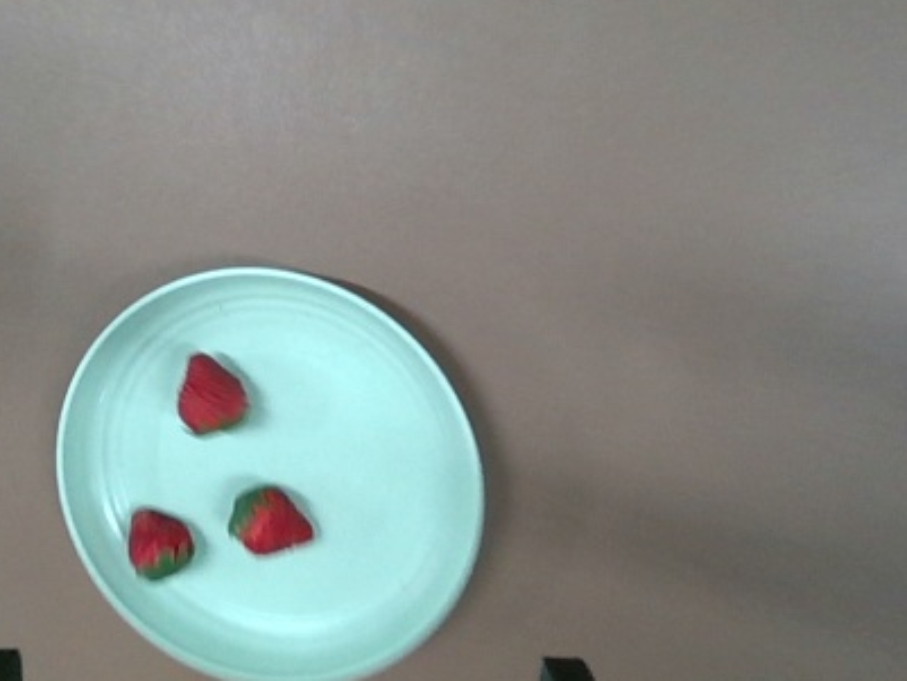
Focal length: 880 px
If both sat the same distance from one lamp, which of the pale mint-green plate located at <358, 428> or the strawberry located at <268, 523> would cast the larger shadow? the pale mint-green plate
If a robot planned a grasp for the strawberry located at <268, 523> assuming it was the size of the pale mint-green plate located at <358, 428>, would it underestimate or overestimate the object's width? overestimate
